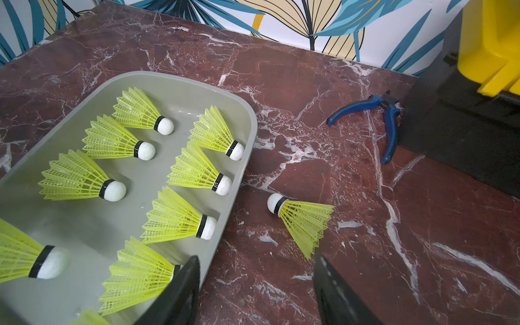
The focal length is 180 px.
(1) Suppose the loose shuttlecock at <302, 223> stays put and the pliers at <391, 126> is blown away from it. Would the pliers at <391, 126> drift to the right in the photo?
[A] no
[B] yes
Solution: [B] yes
(2) Judged from the camera's view, is the sentence 'the loose shuttlecock at <302, 223> is not on the gripper's left' false or true?
[A] true
[B] false
Solution: [A] true
(3) To get the shuttlecocks at <179, 219> sharp after focusing on the pliers at <391, 126>, would the focus have to move closer in?
[A] yes
[B] no
Solution: [A] yes
(4) If a person has spotted the pliers at <391, 126>, is looking rightward in the picture the right advice for finding the shuttlecocks at <179, 219>?
[A] yes
[B] no
Solution: [B] no
(5) Plotting raw top-origin pixel (x, y) centers on a standard y-up chart, which point sits nearer the chart's bottom, the loose shuttlecock at <302, 223> or the pliers at <391, 126>?
[A] the pliers
[B] the loose shuttlecock
Solution: [A] the pliers
